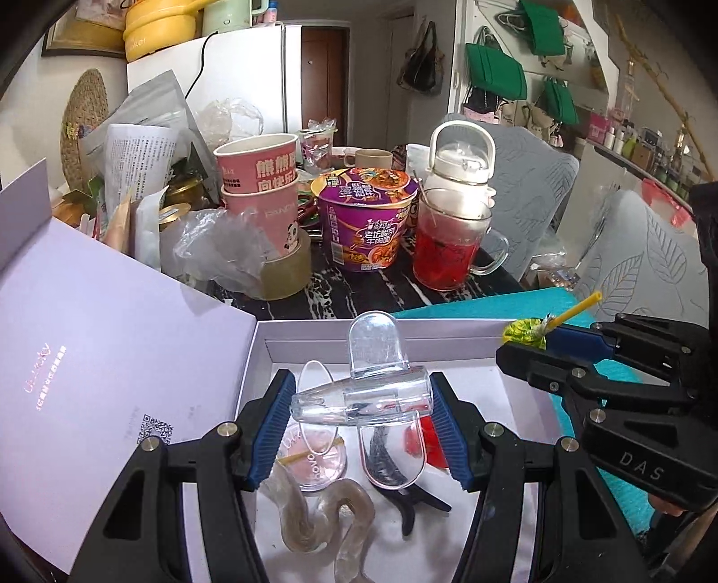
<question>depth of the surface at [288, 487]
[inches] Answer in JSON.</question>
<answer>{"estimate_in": 5.3}</answer>
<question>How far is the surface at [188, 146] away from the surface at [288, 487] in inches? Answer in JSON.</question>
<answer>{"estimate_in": 16.2}</answer>
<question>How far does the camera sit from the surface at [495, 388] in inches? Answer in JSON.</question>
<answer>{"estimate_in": 8.9}</answer>
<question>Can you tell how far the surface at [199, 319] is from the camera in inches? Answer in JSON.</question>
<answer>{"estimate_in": 6.7}</answer>
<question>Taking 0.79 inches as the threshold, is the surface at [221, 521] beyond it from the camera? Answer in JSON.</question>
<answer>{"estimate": true}</answer>
